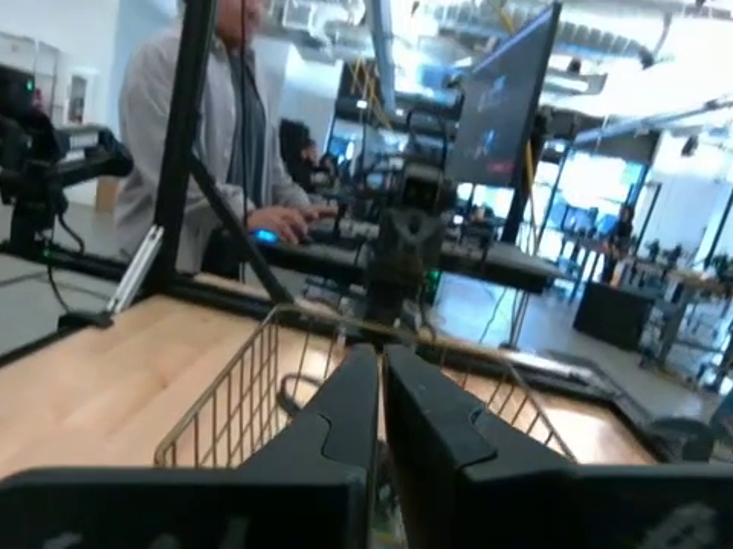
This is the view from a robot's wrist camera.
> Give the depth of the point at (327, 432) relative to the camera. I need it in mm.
66 mm
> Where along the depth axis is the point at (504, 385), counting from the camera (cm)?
75.9 cm
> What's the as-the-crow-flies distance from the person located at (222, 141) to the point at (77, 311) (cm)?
68.6 cm
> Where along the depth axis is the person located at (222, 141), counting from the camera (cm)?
119.7 cm
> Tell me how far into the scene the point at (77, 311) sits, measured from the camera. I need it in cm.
62.3 cm
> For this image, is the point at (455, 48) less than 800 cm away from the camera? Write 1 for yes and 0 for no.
1
